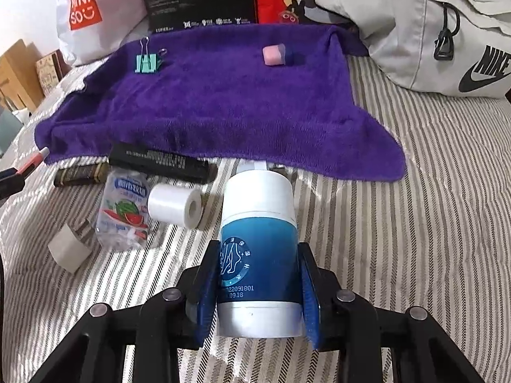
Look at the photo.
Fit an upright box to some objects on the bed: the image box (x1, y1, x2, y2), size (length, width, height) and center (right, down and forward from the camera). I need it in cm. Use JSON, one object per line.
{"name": "white cylindrical roll", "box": [148, 184, 203, 229], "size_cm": [3.4, 2.4, 2.7], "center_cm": [-5.5, 1.4, 16.7]}
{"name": "black rectangular box", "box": [109, 143, 210, 184], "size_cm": [7.1, 1.7, 4.2], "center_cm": [-7.4, -1.9, 18.0]}

